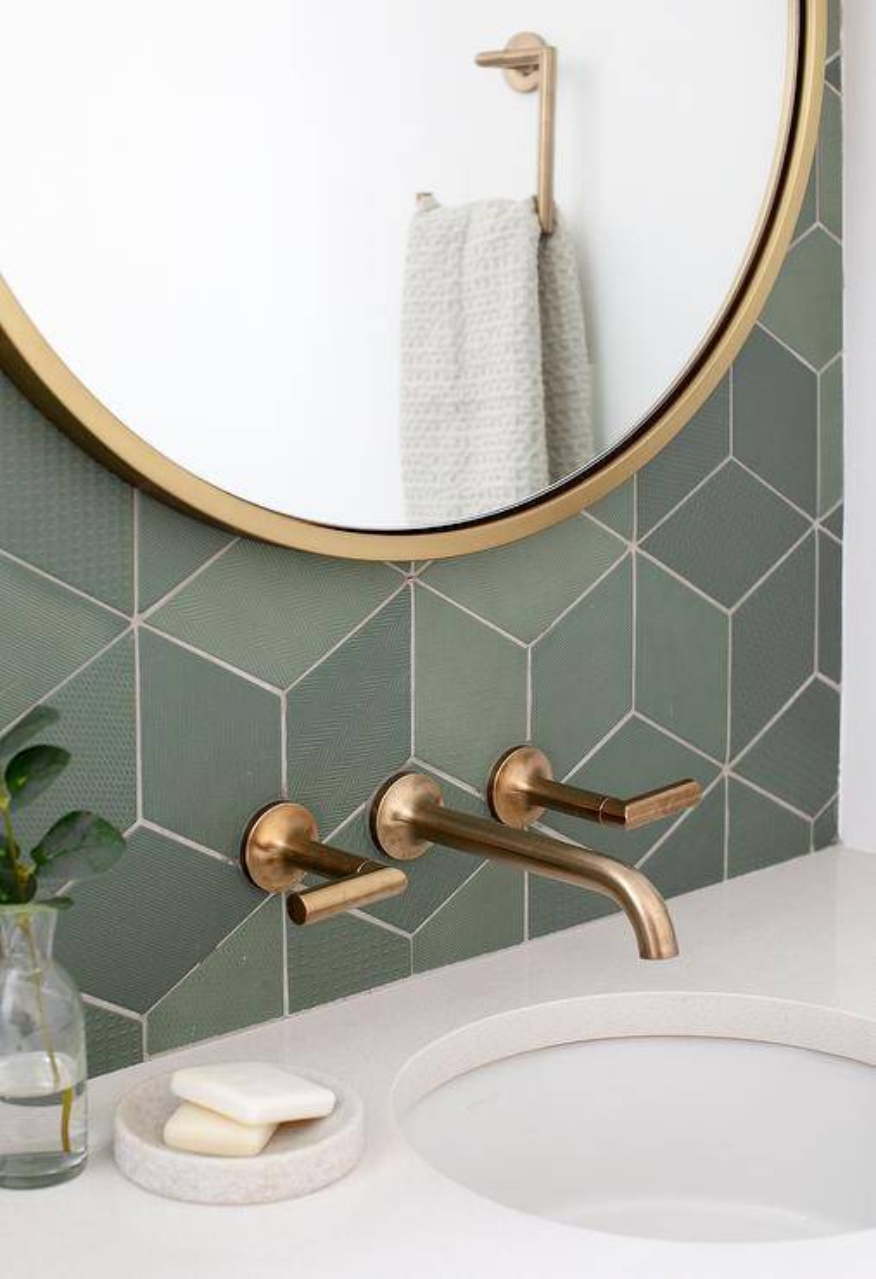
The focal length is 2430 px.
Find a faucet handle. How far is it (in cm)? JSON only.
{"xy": [543, 792], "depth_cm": 137.6}
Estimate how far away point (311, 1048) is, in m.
1.245
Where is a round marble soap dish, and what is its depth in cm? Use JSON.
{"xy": [237, 1176], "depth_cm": 107.9}
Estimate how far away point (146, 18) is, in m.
1.147
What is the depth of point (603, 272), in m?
1.362
